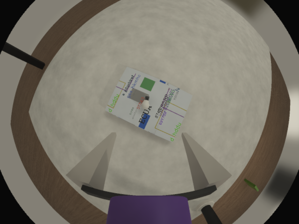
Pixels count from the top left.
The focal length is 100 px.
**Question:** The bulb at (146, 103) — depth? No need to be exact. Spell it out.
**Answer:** ten inches

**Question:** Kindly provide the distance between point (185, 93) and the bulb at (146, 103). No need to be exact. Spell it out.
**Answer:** five inches

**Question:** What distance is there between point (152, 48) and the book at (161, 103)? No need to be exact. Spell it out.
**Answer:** eight inches

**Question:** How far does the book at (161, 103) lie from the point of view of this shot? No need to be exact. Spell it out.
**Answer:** eleven inches

